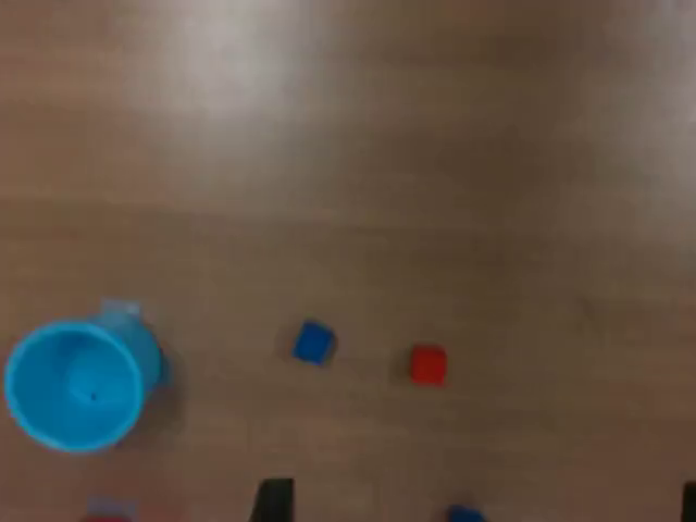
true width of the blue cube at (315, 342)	3 cm.
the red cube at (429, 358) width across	3 cm.
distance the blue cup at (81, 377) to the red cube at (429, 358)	28 cm.
